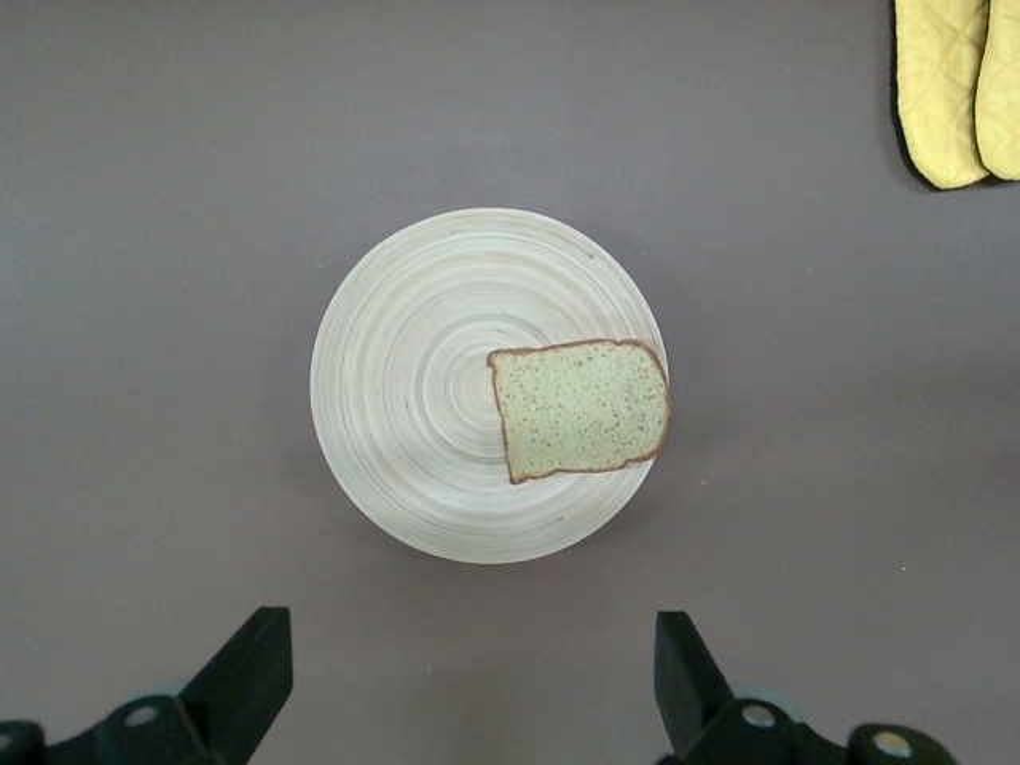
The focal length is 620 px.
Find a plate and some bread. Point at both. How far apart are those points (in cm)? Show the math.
Plate: pixel (469, 282), depth ≈ 51.7 cm
Bread: pixel (582, 405), depth ≈ 50.9 cm
Offset in the image plane ≈ 13.9 cm
Depth offset = 51.7 − 50.9 = 0.8 cm
Straight-line distance = √(offset in the image plane² + depth offset²) = √(13.9² + 0.8²) = 13.9 cm
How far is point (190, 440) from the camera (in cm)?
55.5
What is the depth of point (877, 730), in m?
0.099
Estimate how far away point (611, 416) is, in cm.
50.5
